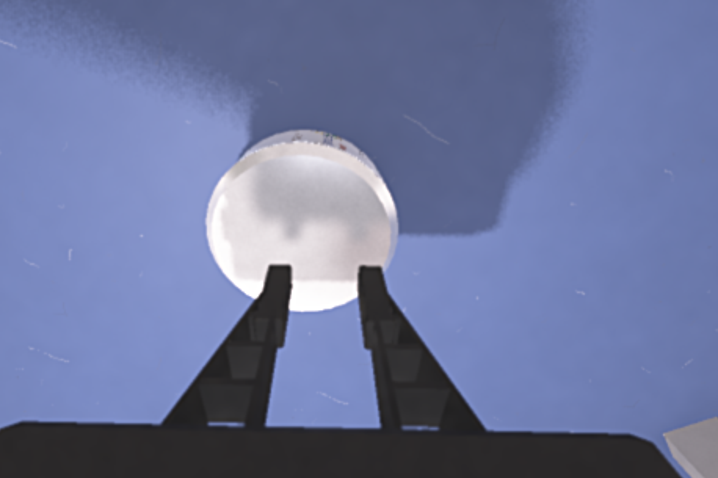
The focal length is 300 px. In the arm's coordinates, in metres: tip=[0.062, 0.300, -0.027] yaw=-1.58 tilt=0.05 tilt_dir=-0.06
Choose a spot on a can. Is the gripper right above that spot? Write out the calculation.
Can: pixel (303, 217)
Where the gripper would land: (325, 250)
Offset right in the picture ~ -0.009 m
Offset up in the picture ~ 0.017 m
Picture right, in the arm's axes = (cos(yaw), sin(yaw)) = (cos(-1.58), sin(-1.58)) = (-0.009, -1.000)
Picture up, in the arm's axes = (-sin(yaw), cos(yaw)) = (1.000, -0.009)
Move = offset right * picture right + offset up * picture up = -0.009 * (-0.009, -1.000) + 0.017 * (1.000, -0.009) = (0.017, 0.009) m
New position = tip + move = (0.062, 0.300) + (0.017, 0.009) = (0.079, 0.309) m
Length of the move = sqrt(0.017**2 + 0.009**2) = 0.019 m
Lined up (within 0.02 m)? 0.019 < 0.02, so yes
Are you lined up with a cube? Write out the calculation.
Cube: pixel (701, 453)
Where the gripper would land: (325, 250)
Offset right in the picture ~ 0.276 m
Offset up in the picture ~ -0.179 m
Picture right, in the arm's axes = (cos(yaw), sin(yaw)) = (cos(-1.58), sin(-1.58)) = (-0.009, -1.000)
Picture up, in the arm's axes = (-sin(yaw), cos(yaw)) = (1.000, -0.009)
Move = offset right * picture right + offset up * picture up = 0.276 * (-0.009, -1.000) + (-0.179) * (1.000, -0.009) = (-0.181, -0.274) m
New position = tip + move = (0.062, 0.300) + (-0.181, -0.274) = (-0.119, 0.026) m
Length of the move = sqrt((-0.181)**2 + (-0.274)**2) = 0.328 m
Lined up (within 0.02 m)? 0.328 >= 0.02, so no
